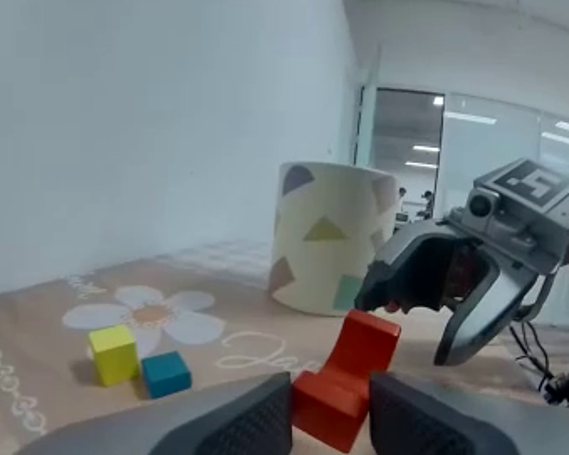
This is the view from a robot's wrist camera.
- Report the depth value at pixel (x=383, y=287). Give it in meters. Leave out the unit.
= 0.156
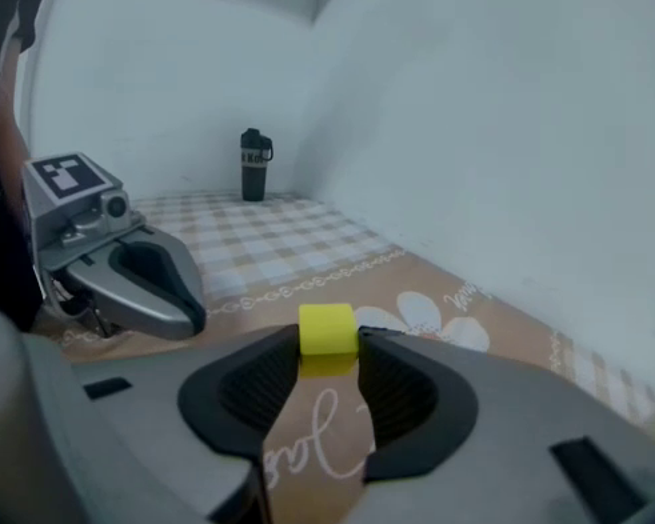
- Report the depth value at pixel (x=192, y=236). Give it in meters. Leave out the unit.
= 0.335
